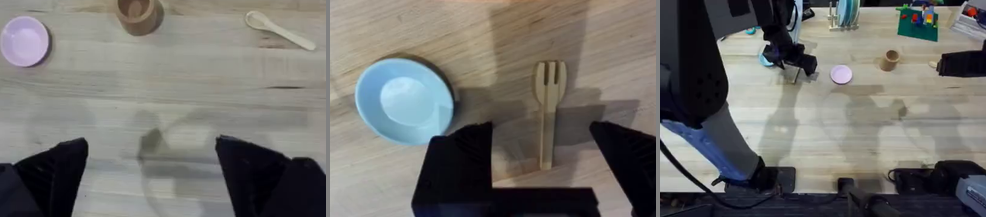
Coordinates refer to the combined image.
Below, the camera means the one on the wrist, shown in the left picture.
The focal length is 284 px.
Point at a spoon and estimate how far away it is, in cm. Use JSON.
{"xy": [279, 29], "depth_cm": 41.8}
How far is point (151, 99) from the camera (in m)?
0.437
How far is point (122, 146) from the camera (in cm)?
44.0
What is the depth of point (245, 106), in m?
0.426
